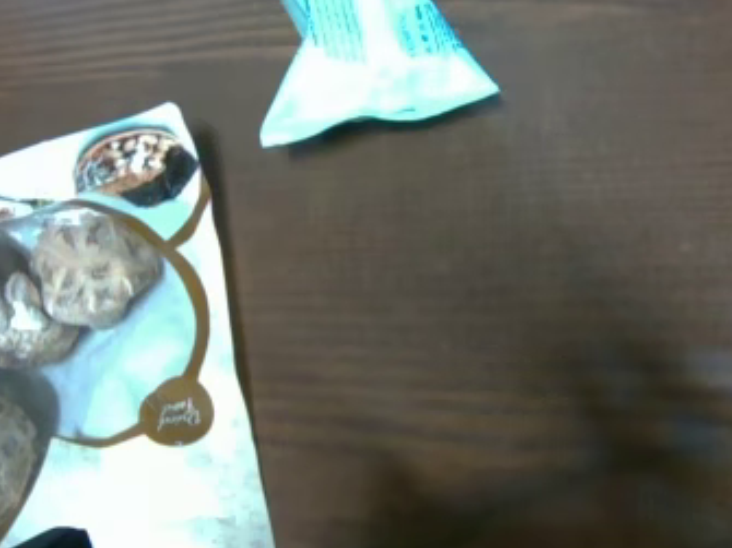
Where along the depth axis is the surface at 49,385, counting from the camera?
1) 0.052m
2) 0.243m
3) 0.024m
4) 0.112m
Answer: 2
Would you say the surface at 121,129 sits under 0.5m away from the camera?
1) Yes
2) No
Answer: 1
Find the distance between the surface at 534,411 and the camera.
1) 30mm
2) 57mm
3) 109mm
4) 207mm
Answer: 4
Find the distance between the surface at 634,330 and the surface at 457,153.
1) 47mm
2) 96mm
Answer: 2
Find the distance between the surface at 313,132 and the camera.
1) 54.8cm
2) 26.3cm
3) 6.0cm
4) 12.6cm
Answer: 2
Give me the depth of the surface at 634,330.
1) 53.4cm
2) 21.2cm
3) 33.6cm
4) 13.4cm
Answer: 2
